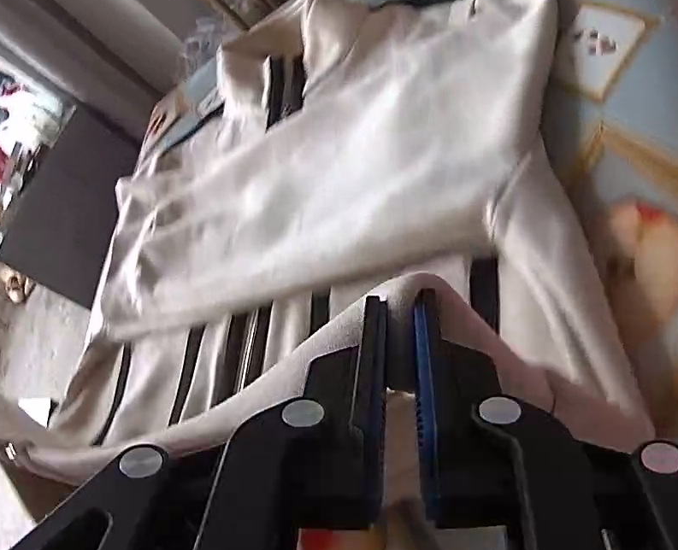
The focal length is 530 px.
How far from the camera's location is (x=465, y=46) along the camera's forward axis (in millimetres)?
319

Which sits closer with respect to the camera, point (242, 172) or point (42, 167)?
point (242, 172)

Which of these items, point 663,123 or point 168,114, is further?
point 168,114

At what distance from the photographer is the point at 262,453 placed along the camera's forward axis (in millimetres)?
73

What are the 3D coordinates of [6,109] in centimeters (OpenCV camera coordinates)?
(-108.8, -47.1, 138.8)

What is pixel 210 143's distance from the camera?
0.521 metres

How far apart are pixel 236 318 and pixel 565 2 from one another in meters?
0.304

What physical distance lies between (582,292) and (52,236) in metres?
1.628

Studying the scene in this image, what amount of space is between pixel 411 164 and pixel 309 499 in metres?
0.251

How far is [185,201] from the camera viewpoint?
480mm

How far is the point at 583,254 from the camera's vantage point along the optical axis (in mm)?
207

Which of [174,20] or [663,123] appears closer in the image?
[663,123]

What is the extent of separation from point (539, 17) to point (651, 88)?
10.1 cm

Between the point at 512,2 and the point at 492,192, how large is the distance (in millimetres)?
166

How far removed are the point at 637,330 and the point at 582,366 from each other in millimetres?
28

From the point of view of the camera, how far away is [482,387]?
0.290ft

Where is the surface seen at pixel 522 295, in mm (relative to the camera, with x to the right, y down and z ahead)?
(79, 11, 218)

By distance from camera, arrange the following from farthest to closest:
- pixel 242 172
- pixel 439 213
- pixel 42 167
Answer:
pixel 42 167 → pixel 242 172 → pixel 439 213

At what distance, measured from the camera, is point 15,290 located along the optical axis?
2.185m

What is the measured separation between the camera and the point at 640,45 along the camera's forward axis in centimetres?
22.6

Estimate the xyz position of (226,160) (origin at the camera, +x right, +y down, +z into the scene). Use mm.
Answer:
(-101, -99, 452)

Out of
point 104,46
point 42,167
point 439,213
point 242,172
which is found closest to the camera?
point 439,213

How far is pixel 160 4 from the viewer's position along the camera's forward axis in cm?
157.8
